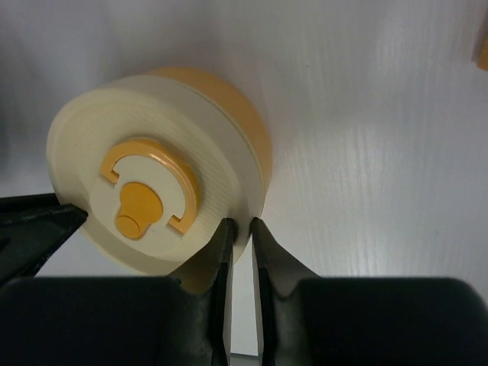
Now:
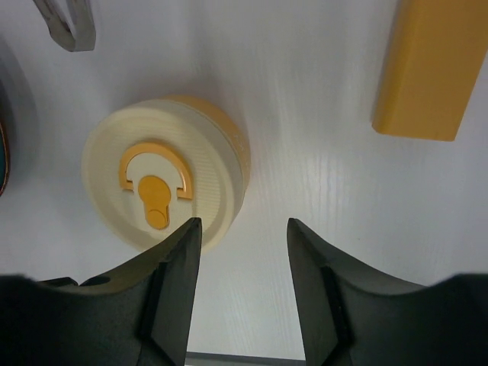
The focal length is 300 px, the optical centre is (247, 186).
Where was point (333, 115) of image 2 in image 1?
[409, 55]
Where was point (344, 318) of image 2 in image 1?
on the gripper
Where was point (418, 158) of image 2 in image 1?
out of view
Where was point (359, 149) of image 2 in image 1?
[448, 106]
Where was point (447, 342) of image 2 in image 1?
on the gripper
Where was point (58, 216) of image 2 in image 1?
hidden
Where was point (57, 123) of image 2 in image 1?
[36, 96]
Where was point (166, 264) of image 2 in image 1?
on the gripper
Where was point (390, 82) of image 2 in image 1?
out of view
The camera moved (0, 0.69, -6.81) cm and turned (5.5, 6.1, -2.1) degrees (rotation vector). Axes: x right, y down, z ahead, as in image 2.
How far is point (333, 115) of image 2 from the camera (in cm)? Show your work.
In image 1: (409, 55)
Lens distortion: small
Corrected for the turn = (409, 55) rotated by (-5.5, -6.1, 2.1) degrees = (369, 98)
Disparity in x = 369 − 333 = 36 px
Pixels from centre = 369 − 247 = 122 px
Depth = (focal length × move right − pixels from centre × move ahead) / disparity = (300 × 0 − 122 × (-6.81)) / 36 = (0 − (-830.82)) / 36 = 830.82 / 36 = 23.1 cm
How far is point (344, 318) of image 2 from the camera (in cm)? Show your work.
In image 1: it moves with the camera, so can't triangulate
Estimated depth ≈ 6.5 cm
